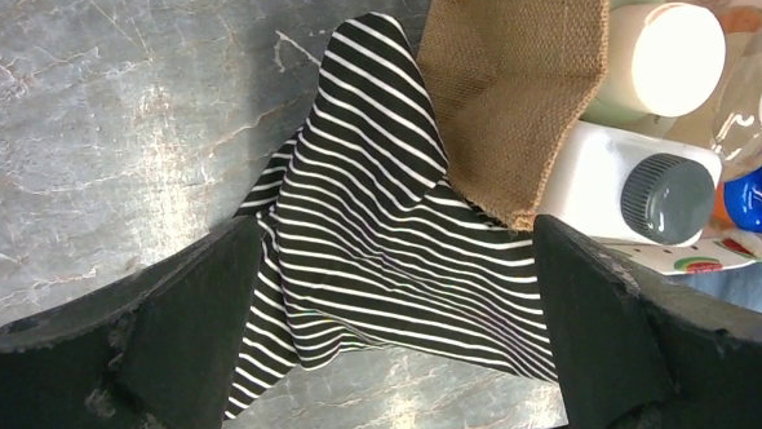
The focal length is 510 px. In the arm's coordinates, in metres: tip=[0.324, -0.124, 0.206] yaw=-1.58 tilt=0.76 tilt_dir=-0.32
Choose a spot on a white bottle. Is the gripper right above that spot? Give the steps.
White bottle: at (627, 193)
Spot straight below the gripper: (332, 162)
Gap right in the picture ≈ 0.101 m
Gap up in the picture ≈ -0.003 m
Picture right, in the arm's axes = (cos(yaw), sin(yaw)) = (cos(-1.58), sin(-1.58)) = (-0.009, -1.000)
Picture up, in the arm's axes = (-sin(yaw), cos(yaw)) = (1.000, -0.009)
Move = gap right · picture right + gap up · picture up = 0.101 · (-0.009, -1.000) + (-0.003) · (1.000, -0.009) = (-0.004, -0.101) m
Target = tip + move = (0.324, -0.124) + (-0.004, -0.101) = (0.320, -0.225) m
Distance to move = √((-0.004)² + (-0.101)²) = 0.101 m
Lined up (within 0.02 m)? 0.101 ≥ 0.02, so no
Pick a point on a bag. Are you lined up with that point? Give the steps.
Bag: at (523, 96)
Spot straight below the gripper: (332, 162)
Gap right in the picture ≈ 0.090 m
Gap up in the picture ≈ 0.033 m
Picture right, in the arm's axes = (cos(yaw), sin(yaw)) = (cos(-1.58), sin(-1.58)) = (-0.009, -1.000)
Picture up, in the arm's axes = (-sin(yaw), cos(yaw)) = (1.000, -0.009)
Move = gap right · picture right + gap up · picture up = 0.090 · (-0.009, -1.000) + 0.033 · (1.000, -0.009) = (0.032, -0.090) m
Target = tip + move = (0.324, -0.124) + (0.032, -0.090) = (0.356, -0.214) m
Distance to move = √(0.032² + (-0.090)²) = 0.096 m
Lined up (within 0.02 m)? 0.096 ≥ 0.02, so no
